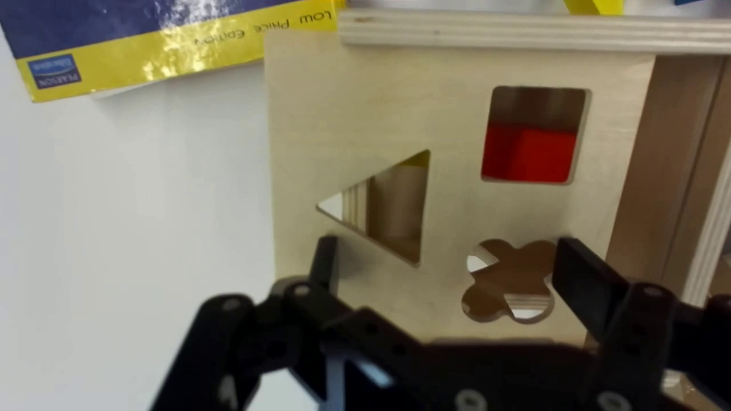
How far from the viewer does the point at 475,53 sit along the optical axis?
0.138 m

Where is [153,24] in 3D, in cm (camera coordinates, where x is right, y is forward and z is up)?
(-11.4, 22.2, 9.7)

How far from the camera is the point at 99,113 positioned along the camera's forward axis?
0.285 m

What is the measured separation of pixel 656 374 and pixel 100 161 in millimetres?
333

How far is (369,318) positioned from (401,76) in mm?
82

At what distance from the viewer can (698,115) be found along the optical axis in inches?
5.96

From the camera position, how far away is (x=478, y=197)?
0.156 meters

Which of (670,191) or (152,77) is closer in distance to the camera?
(670,191)

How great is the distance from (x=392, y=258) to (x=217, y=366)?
87 millimetres

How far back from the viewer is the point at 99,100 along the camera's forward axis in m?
0.282

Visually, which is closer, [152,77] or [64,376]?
[152,77]

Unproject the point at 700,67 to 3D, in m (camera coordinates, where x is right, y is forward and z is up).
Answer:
(0.116, 0.147, 0.049)

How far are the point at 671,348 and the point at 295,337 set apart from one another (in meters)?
0.104

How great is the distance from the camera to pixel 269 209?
30.5 centimetres

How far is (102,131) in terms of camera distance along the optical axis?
0.289 metres

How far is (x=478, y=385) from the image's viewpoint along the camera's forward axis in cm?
7.5

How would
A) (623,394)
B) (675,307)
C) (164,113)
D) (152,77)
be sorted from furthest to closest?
1. (164,113)
2. (152,77)
3. (675,307)
4. (623,394)

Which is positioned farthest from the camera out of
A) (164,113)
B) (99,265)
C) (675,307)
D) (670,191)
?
(99,265)

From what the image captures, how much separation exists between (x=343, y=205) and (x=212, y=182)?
172 mm

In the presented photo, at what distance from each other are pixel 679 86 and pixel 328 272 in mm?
145

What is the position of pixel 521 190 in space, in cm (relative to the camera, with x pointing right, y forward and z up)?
(5.7, 15.5, 0.6)

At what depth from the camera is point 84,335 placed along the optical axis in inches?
13.63

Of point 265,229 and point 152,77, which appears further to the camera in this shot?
point 265,229
